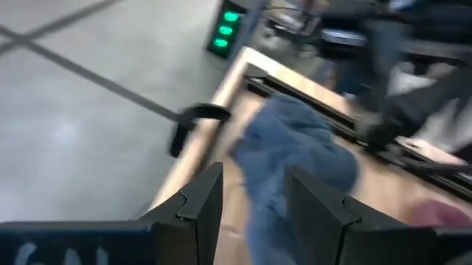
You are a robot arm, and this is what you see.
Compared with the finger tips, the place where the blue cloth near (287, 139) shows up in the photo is higher.
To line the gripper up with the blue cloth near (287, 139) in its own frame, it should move 7 cm right and 9 cm down.
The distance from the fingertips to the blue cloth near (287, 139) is 29 cm.
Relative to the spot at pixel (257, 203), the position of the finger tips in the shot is higher.
